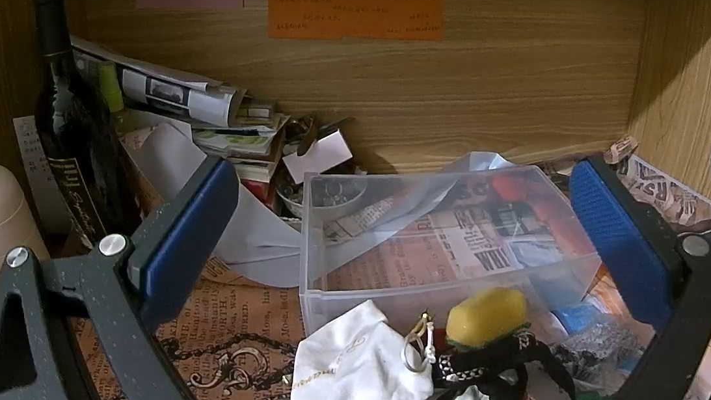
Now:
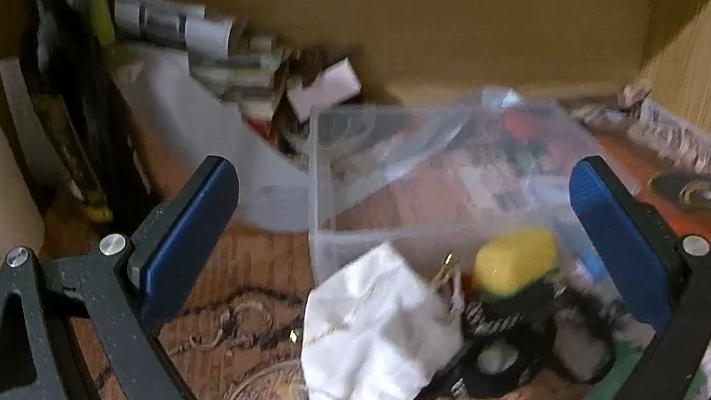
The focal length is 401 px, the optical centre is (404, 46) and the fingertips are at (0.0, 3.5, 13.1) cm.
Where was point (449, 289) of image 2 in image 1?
[422, 343]
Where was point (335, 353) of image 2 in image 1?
[320, 394]
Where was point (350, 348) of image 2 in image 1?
[334, 390]
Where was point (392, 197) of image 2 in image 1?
[380, 257]
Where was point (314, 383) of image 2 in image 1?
out of view
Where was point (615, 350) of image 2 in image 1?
out of view
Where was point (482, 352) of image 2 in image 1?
[456, 397]
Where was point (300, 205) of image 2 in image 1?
[294, 263]
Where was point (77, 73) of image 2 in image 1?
[87, 133]
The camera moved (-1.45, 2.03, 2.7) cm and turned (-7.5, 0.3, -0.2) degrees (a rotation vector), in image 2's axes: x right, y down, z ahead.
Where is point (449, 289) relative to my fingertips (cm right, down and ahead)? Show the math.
In image 1: (422, 343)
Lens distortion: too large to triangulate
Depth ≈ 19.2 cm
Right of the camera ≈ 2.5 cm
Down from the camera ≈ 13.4 cm
From the fingertips = (right, down, depth) - fingertips = (2.5, 13.4, 19.2) - (0.0, 3.5, 13.1) = (2.5, 9.9, 6.1) cm
Between the fingers? no
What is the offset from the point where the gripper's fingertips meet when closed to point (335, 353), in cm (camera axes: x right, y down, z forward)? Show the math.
In image 1: (320, 394)
Lens distortion: too large to triangulate
Depth ≈ 16.7 cm
Right of the camera ≈ -3.7 cm
Down from the camera ≈ 16.6 cm
From the fingertips = (right, down, depth) - fingertips = (-3.7, 16.6, 16.7) - (0.0, 3.5, 13.1) = (-3.7, 13.1, 3.6) cm
Between the fingers? no
